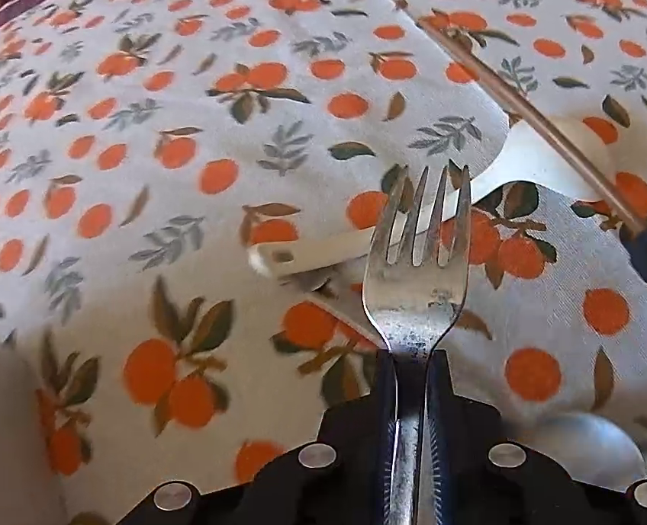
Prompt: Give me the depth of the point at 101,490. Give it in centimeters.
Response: 15.3cm

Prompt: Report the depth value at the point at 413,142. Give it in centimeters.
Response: 21.8cm

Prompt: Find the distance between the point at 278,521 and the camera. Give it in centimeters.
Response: 6.6cm

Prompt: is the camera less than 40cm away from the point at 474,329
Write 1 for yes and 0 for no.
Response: 1

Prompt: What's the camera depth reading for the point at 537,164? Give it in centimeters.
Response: 17.7cm

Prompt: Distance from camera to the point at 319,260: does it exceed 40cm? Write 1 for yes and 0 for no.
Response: 0

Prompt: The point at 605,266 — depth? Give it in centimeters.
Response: 16.9cm

